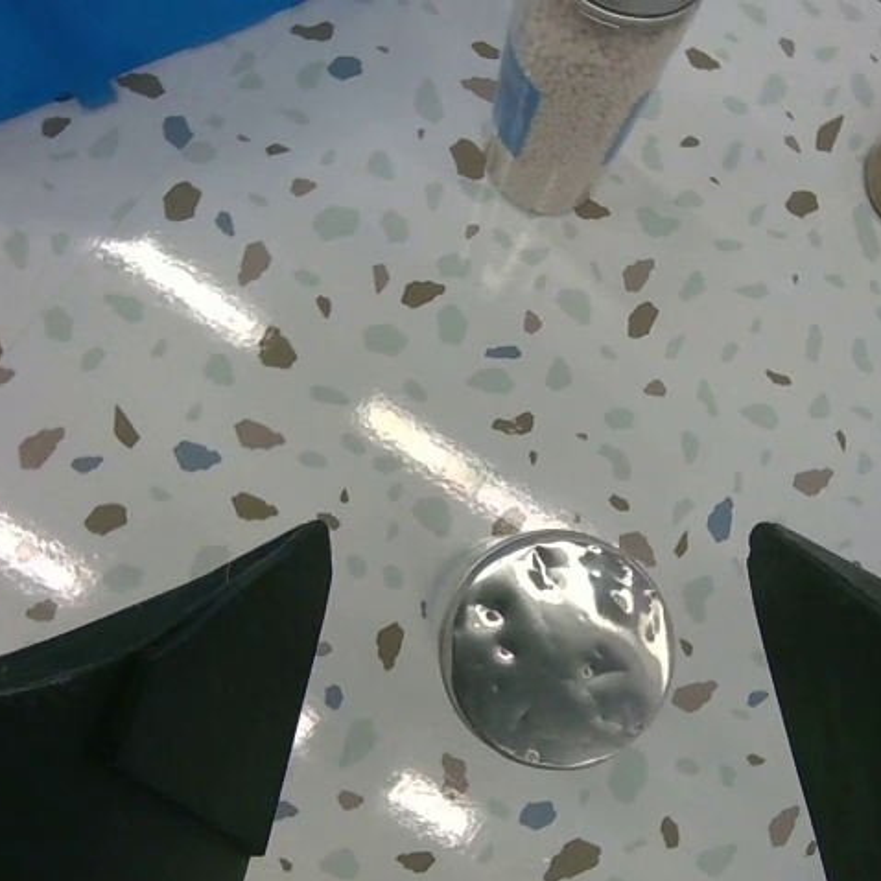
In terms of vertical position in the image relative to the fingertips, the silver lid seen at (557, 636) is further down.
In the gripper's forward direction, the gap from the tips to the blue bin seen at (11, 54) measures 209 mm.
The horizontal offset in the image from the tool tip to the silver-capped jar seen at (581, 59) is 13 mm to the right.
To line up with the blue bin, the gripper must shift left.
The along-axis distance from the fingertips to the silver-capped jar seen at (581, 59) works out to 172 mm.
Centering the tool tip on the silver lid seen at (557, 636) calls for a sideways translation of 4 mm to the right.
